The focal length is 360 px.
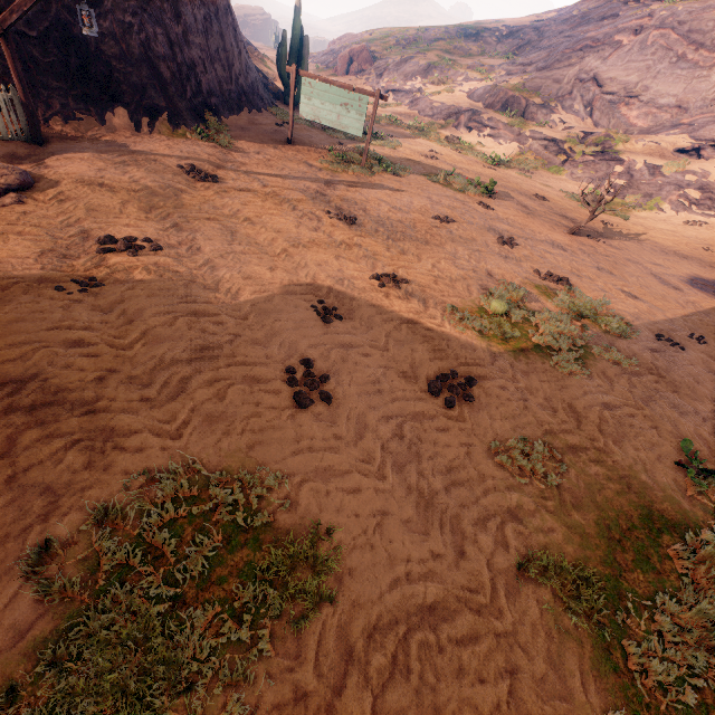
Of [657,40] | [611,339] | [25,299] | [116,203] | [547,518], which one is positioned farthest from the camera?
[657,40]

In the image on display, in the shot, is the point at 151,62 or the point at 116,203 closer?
the point at 116,203

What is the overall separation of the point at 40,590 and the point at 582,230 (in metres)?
15.4

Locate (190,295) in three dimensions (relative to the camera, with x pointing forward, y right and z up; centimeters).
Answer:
(501, -234, 87)

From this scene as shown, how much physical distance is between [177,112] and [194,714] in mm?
13208

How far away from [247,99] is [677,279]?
17052 mm

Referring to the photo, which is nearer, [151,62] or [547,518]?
[547,518]

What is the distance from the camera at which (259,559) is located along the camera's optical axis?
8.92 ft

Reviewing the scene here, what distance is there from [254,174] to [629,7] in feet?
134

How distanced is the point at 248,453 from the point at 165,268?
349 centimetres

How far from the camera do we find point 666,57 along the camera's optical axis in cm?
2245

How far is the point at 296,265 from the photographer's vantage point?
20.6 ft

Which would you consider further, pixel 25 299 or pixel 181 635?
pixel 25 299

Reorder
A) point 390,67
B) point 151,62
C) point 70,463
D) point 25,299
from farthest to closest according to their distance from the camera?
point 390,67 > point 151,62 > point 25,299 > point 70,463

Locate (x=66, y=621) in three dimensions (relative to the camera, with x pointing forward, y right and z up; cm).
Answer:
(222, -181, -164)

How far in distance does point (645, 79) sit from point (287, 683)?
34.2 metres

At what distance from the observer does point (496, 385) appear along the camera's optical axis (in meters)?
5.02

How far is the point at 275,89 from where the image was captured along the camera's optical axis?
19.0 meters

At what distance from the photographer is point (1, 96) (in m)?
6.86

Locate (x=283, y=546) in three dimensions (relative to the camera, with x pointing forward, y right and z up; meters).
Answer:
(2.83, -0.59, -1.50)

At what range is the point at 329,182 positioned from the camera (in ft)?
34.4

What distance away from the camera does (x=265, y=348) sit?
4.54m

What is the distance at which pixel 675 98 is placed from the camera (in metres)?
22.0
